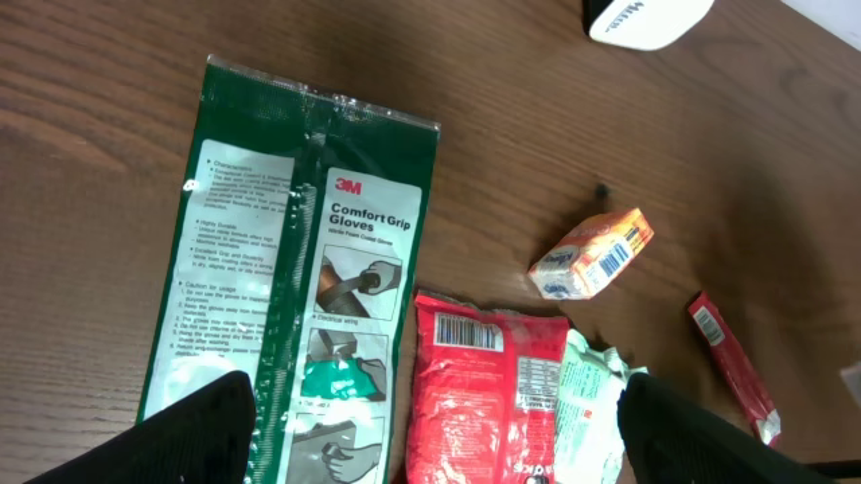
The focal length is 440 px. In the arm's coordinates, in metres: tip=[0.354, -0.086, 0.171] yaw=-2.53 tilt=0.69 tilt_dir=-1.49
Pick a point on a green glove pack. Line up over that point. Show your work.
Green glove pack: at (306, 186)
Going straight down, the gripper lands at: (316, 336)
Offset right in the image ~ -0.010 m
Offset up in the image ~ 0.085 m
Image right, in the arm's axes = (cos(yaw), sin(yaw)) = (cos(-2.53), sin(-2.53)) = (-0.819, -0.574)
Image up, in the arm's axes = (-sin(yaw), cos(yaw)) = (0.574, -0.819)
Move = offset right * image right + offset up * image up = -0.010 * (-0.819, -0.574) + 0.085 * (0.574, -0.819) = (0.057, -0.064) m
Target = tip + move = (0.354, -0.086) + (0.057, -0.064) = (0.411, -0.150) m
Length of the move = sqrt(0.057**2 + (-0.064)**2) = 0.086 m
Lined up before moving (within 0.02 m)? 0.086 >= 0.02, so no
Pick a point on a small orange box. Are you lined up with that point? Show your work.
Small orange box: at (593, 253)
Going straight down, the gripper lands at: (316, 336)
Offset right in the image ~ 0.163 m
Offset up in the image ~ 0.050 m
Image right, in the arm's axes = (cos(yaw), sin(yaw)) = (cos(-2.53), sin(-2.53)) = (-0.819, -0.574)
Image up, in the arm's axes = (-sin(yaw), cos(yaw)) = (0.574, -0.819)
Move = offset right * image right + offset up * image up = 0.163 * (-0.819, -0.574) + 0.050 * (0.574, -0.819) = (-0.105, -0.135) m
Target = tip + move = (0.354, -0.086) + (-0.105, -0.135) = (0.249, -0.221) m
Length of the move = sqrt((-0.105)**2 + (-0.135)**2) = 0.171 m
Lined up (within 0.02 m)? 0.171 >= 0.02, so no
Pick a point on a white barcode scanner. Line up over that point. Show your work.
White barcode scanner: at (635, 24)
Going straight down, the gripper lands at: (316, 336)
Offset right in the image ~ 0.233 m
Offset up in the image ~ 0.238 m
Image right, in the arm's axes = (cos(yaw), sin(yaw)) = (cos(-2.53), sin(-2.53)) = (-0.819, -0.574)
Image up, in the arm's axes = (-sin(yaw), cos(yaw)) = (0.574, -0.819)
Move = offset right * image right + offset up * image up = 0.233 * (-0.819, -0.574) + 0.238 * (0.574, -0.819) = (-0.054, -0.329) m
Target = tip + move = (0.354, -0.086) + (-0.054, -0.329) = (0.300, -0.415) m
Length of the move = sqrt((-0.054)**2 + (-0.329)**2) = 0.333 m
Lined up before moving (within 0.02 m)? 0.333 >= 0.02, so no
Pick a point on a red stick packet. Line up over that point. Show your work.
Red stick packet: at (728, 354)
Going straight down, the gripper lands at: (316, 336)
Offset right in the image ~ 0.341 m
Offset up in the image ~ -0.024 m
Image right, in the arm's axes = (cos(yaw), sin(yaw)) = (cos(-2.53), sin(-2.53)) = (-0.819, -0.574)
Image up, in the arm's axes = (-sin(yaw), cos(yaw)) = (0.574, -0.819)
Move = offset right * image right + offset up * image up = 0.341 * (-0.819, -0.574) + (-0.024) * (0.574, -0.819) = (-0.293, -0.176) m
Target = tip + move = (0.354, -0.086) + (-0.293, -0.176) = (0.061, -0.262) m
Length of the move = sqrt((-0.293)**2 + (-0.176)**2) = 0.342 m
Lined up before moving (within 0.02 m)? 0.342 >= 0.02, so no
